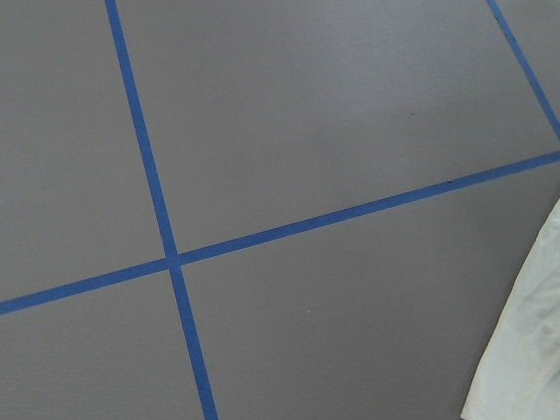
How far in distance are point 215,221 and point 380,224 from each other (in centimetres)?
14.7

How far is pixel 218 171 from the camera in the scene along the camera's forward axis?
1.359 feet

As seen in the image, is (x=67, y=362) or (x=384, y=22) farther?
(x=384, y=22)

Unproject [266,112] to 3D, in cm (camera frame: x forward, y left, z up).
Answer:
(43.7, 1.3, 9.2)

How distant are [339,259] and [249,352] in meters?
0.110

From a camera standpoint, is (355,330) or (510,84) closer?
(355,330)

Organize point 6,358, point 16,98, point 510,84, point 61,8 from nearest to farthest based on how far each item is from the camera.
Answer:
point 6,358 → point 16,98 → point 61,8 → point 510,84

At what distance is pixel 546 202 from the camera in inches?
17.54

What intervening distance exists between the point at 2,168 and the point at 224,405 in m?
0.271

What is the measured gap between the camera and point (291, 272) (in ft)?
1.298

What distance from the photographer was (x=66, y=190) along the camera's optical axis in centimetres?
39.2

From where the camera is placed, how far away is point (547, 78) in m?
0.490

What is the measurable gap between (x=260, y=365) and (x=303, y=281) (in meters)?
0.077

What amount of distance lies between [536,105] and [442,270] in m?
0.210

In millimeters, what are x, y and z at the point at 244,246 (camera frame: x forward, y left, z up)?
(397, 31, -31)

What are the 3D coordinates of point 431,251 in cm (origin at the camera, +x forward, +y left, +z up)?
(41.7, -13.5, -3.7)

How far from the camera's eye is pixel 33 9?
43.9 centimetres

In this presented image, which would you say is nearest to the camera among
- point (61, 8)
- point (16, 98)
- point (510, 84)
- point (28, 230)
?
point (28, 230)

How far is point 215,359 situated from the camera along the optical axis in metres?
0.367

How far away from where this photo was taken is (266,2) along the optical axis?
1.558 ft

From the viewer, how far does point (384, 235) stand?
416 millimetres

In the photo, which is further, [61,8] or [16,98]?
[61,8]

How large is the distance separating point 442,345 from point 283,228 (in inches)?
6.51
